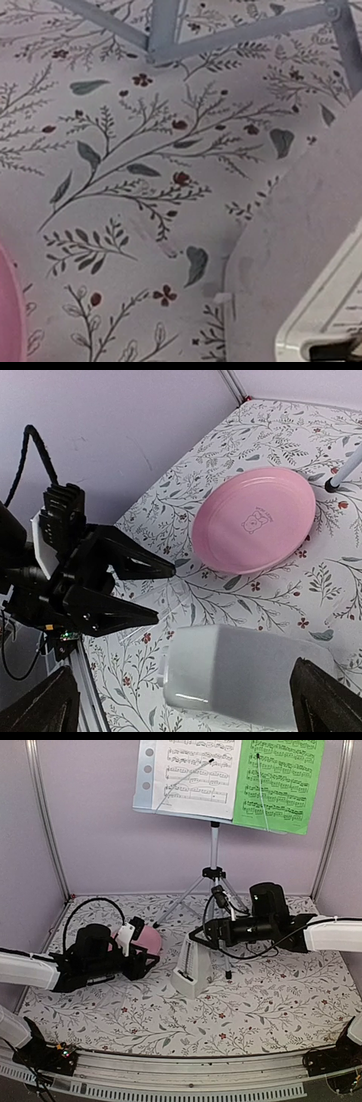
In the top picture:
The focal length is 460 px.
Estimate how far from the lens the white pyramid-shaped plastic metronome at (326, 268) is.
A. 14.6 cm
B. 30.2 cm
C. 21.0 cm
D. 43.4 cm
A. 14.6 cm
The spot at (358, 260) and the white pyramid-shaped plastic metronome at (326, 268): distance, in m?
0.011 m
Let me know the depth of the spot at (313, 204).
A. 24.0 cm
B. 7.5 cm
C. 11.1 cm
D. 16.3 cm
D. 16.3 cm
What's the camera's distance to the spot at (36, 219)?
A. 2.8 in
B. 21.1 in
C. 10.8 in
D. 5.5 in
C. 10.8 in
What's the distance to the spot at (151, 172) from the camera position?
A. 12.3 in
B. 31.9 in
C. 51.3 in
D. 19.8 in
A. 12.3 in
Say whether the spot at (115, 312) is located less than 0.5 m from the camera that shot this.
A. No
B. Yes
B. Yes
